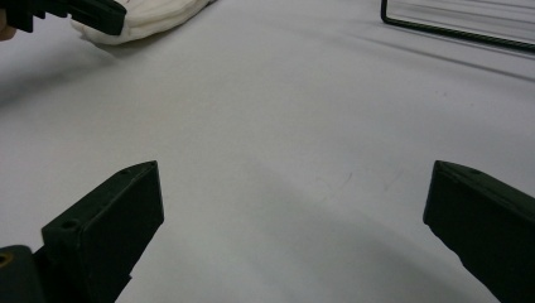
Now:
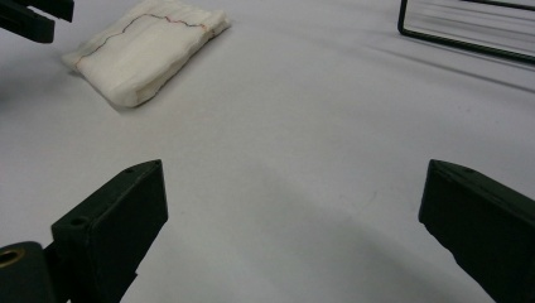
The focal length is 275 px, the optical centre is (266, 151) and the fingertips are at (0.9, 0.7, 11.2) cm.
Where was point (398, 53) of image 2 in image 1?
[382, 42]
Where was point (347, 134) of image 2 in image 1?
[332, 122]
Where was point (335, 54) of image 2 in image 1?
[318, 43]
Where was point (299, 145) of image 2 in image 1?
[285, 134]
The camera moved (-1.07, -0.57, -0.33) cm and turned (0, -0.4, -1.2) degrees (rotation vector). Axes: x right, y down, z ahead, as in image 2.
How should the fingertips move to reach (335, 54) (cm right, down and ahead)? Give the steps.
Match in image 1: (318, 43)
Lens distortion: small
Corrected for the turn = (318, 43) rotated by (0, 0.4, 1.2) degrees = (322, 44)
Parallax in x = 322 - 335 = -13 px
Pixels from centre = 322 - 266 = 56 px
Depth = (focal length · move right - pixels from centre · move ahead) / parallax = (275 · (-1.07) - 56 · (-0.33)) / (-13) = (-294.25 - (-18.48)) / (-13) = -275.77 / (-13) = 21.2 cm
Right of the camera = (x - centre x) · depth / focal length = (335 - 266) · 21.2 / 275 = 5.3 cm
Down from the camera = (y - centre y) · depth / focal length = (54 - 151) · 21.2 / 275 = -7.5 cm
From the fingertips = (right, down, depth) - fingertips = (5.3, -7.5, 21.2) - (0.9, 0.7, 11.2) = (4.4, -8.2, 10.0) cm
Would the fingertips close on that exact spot? no
